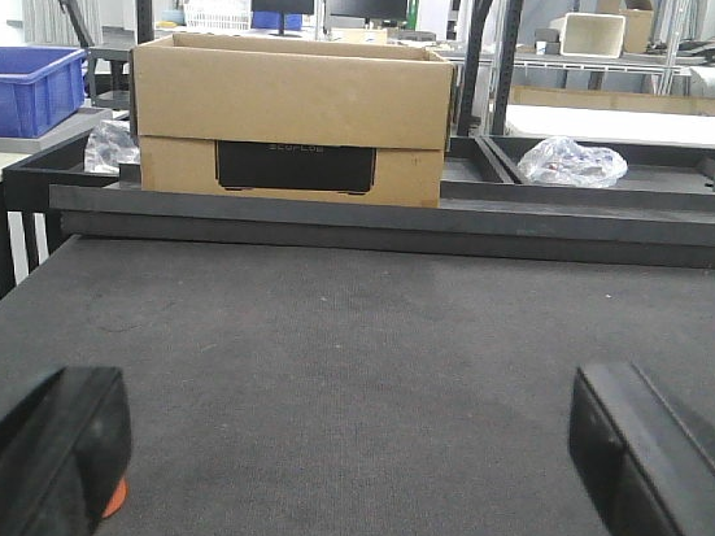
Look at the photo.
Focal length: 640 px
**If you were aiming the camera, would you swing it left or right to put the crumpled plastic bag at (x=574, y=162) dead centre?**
right

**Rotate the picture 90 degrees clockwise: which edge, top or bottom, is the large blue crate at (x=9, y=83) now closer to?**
top

